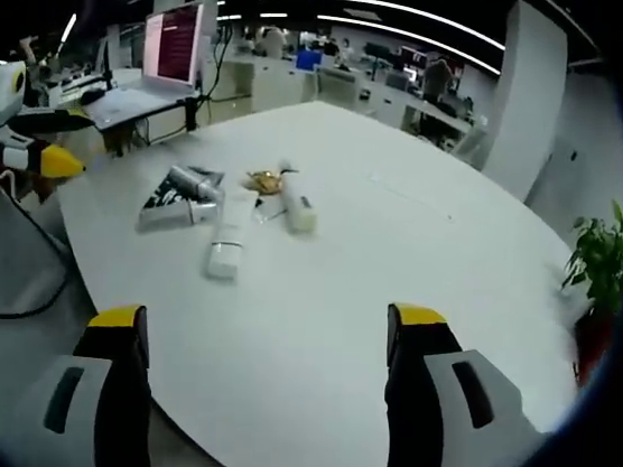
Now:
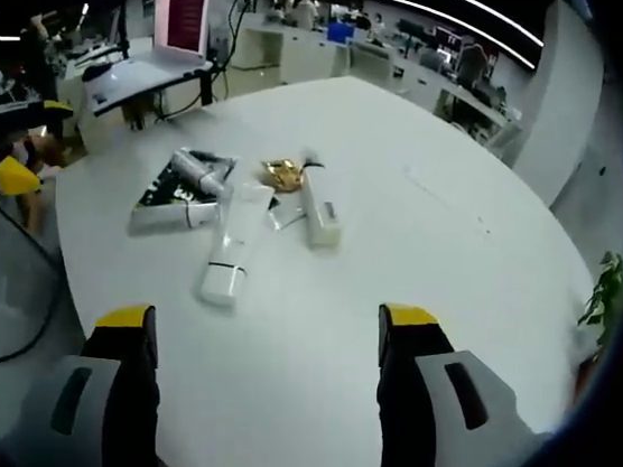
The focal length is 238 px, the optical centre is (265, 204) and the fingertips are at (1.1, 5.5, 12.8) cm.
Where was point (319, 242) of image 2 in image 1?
[299, 228]
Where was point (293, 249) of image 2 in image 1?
[277, 235]
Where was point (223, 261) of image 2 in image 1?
[224, 240]
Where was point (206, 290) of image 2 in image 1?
[214, 262]
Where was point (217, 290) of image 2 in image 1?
[223, 260]
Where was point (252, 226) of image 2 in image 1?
[244, 217]
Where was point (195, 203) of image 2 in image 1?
[195, 203]
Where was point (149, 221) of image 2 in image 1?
[156, 218]
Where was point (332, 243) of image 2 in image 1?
[309, 228]
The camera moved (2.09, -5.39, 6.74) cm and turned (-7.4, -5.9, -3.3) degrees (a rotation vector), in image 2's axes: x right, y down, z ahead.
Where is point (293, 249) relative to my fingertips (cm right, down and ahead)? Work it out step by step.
Match in image 1: (277, 235)
Lens distortion: small
Without the rotation = (277, 235) rotated by (7.4, 5.9, 3.3) degrees = (301, 206)
Disparity in y = 206 − 249 = -43 px
Pixels from centre = 206 − 204 = 2 px
Depth = (focal length × move down − pixels from centre × move ahead) ÷ disparity = (238 × (-5.39) − 2 × 6.74) ÷ (-43) = (-1282.82 − 13.48) ÷ (-43) = -1296.3 ÷ (-43) = 30.1 cm
Right of the camera = (x − centre x) × depth ÷ focal length = (293 − 265) × 30.1 ÷ 238 = 3.5 cm
Down from the camera = (y − centre y) × depth ÷ focal length = (249 − 204) × 30.1 ÷ 238 = 5.7 cm
From the fingertips = (right, down, depth) − fingertips = (3.5, 5.7, 30.1) − (1.1, 5.5, 12.8) = (2.4, 0.2, 17.3) cm
Is that point where the fingertips would close? no
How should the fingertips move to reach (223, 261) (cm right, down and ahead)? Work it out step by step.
Match in image 1: (224, 240)
Lens distortion: small
Without the rotation = (224, 240) rotated by (7.4, 5.9, 3.3) degrees = (248, 207)
Disparity in y = 207 − 261 = -54 px
Pixels from centre = 207 − 204 = 3 px
Depth = (focal length × move down − pixels from centre × move ahead) ÷ disparity = (238 × (-5.39) − 3 × 6.74) ÷ (-54) = (-1282.82 − 20.22) ÷ (-54) = -1303.04 ÷ (-54) = 24.1 cm
Right of the camera ≈ -4.4 cm
Down from the camera ≈ 6.0 cm
From the fingertips = (right, down, depth) − fingertips = (-4.4, 6.0, 24.1) − (1.1, 5.5, 12.8) = (-5.5, 0.5, 11.3) cm
Is that point where the fingertips would close? no
